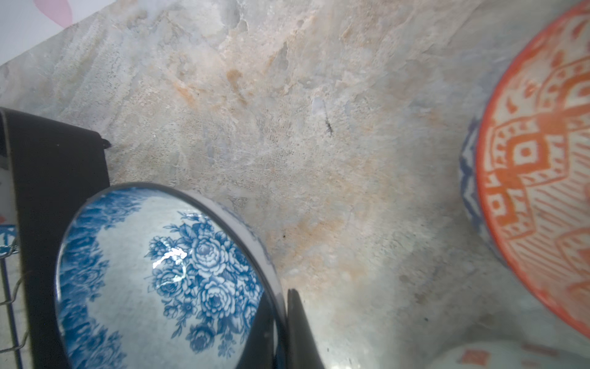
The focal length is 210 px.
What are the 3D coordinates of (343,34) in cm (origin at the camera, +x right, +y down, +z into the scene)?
(4.4, -9.6, 14.0)

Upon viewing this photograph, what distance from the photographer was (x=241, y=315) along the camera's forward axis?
0.399 feet

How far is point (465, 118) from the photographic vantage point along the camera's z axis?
12.3cm

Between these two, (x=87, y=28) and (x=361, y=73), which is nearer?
(x=361, y=73)

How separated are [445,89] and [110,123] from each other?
260mm

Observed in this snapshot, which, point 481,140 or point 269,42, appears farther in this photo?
point 269,42

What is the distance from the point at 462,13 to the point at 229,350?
23.3cm

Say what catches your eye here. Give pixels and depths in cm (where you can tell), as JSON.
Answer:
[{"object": "blue-white floral bowl", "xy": [160, 271], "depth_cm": 13.1}, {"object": "orange-white bowl", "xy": [542, 160]}]

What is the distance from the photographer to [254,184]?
15.2 cm

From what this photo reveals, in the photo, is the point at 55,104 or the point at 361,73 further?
the point at 55,104

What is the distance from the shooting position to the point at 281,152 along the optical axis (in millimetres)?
148

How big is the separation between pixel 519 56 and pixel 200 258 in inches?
6.66

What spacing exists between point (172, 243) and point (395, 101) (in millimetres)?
164

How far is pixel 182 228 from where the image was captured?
0.411 feet

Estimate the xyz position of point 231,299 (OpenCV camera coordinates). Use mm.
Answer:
(-29, 65, 126)

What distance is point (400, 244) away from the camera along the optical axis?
12.9 cm

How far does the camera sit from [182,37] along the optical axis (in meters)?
0.170

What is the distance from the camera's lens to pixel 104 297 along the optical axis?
0.386 ft
